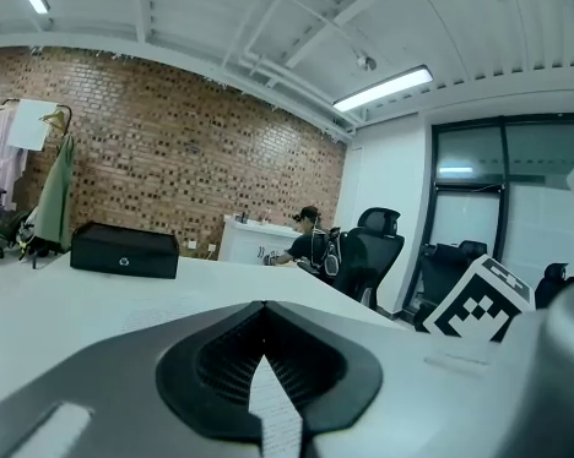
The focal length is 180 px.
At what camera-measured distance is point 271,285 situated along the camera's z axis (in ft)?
1.75

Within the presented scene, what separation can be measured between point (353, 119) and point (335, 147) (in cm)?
55.8

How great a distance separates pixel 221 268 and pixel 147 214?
173.4 cm

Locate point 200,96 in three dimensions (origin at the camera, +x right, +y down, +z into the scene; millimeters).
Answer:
(-979, -1566, 1700)

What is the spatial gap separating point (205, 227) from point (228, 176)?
0.67 metres

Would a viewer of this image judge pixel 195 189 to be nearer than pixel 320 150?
Yes

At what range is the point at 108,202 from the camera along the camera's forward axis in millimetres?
1411

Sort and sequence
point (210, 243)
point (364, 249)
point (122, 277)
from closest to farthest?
point (122, 277)
point (364, 249)
point (210, 243)

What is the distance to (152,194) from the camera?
165.9cm

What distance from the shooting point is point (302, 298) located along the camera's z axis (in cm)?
50.2

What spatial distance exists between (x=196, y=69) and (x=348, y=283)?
268.8 centimetres

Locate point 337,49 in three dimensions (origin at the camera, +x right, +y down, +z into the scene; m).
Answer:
(0.630, -1.926, 1.487)

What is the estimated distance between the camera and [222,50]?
160.2 centimetres

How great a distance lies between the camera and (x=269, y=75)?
69.38 inches

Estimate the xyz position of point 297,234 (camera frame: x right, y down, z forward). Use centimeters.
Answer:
(12.2, 6.4, 215.9)

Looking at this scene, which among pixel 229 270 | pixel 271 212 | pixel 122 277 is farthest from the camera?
pixel 271 212

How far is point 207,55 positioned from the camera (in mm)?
1631

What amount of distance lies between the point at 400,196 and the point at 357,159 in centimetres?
98.8

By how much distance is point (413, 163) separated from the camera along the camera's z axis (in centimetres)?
210.5

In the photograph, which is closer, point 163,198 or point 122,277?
point 122,277

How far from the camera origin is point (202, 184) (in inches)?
76.33

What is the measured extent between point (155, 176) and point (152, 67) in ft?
4.40

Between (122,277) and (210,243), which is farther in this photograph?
(210,243)
